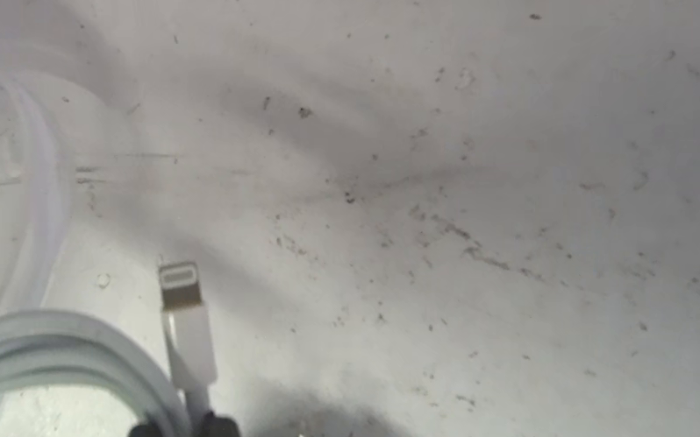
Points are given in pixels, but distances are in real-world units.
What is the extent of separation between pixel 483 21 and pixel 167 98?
87 millimetres

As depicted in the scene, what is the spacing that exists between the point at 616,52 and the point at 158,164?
122mm

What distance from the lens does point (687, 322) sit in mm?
182

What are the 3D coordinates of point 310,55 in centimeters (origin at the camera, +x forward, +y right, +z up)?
(16.2, -1.1, 4.2)

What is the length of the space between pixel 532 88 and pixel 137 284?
0.12 meters

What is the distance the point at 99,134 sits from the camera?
6.17 inches

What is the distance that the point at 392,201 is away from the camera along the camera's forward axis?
17.0 cm

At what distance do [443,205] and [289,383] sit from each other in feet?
0.20

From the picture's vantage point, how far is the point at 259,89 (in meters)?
0.16

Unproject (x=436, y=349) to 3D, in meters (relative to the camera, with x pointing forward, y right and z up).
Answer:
(0.175, 0.020, -0.031)

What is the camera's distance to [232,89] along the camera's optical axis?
0.527 feet

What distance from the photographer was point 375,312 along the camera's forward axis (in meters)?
0.17

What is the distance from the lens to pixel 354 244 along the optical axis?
170 millimetres

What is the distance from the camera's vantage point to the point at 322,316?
17.1 centimetres

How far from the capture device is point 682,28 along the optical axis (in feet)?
0.57

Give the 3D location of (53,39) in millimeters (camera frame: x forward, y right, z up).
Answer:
(152, -84, 48)

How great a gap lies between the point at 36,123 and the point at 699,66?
0.17 metres

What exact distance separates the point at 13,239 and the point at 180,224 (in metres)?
0.05
